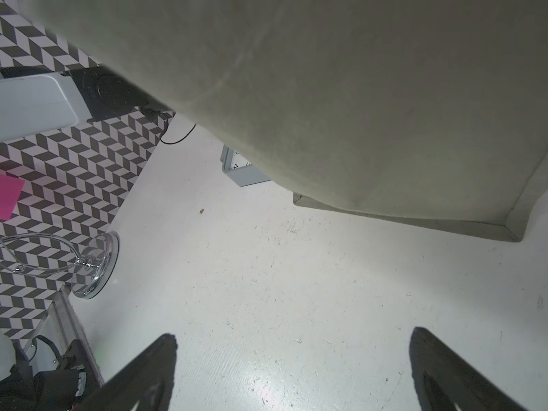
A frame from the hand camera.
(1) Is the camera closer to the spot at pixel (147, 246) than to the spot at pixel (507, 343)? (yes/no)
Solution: No
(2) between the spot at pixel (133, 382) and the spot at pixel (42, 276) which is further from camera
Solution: The spot at pixel (42, 276)
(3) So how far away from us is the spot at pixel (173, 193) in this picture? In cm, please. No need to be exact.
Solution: 50 cm
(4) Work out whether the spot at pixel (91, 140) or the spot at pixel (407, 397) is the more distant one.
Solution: The spot at pixel (91, 140)
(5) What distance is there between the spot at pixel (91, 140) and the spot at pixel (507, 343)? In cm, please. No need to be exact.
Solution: 78 cm
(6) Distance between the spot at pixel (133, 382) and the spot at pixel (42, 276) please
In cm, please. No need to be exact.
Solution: 72 cm
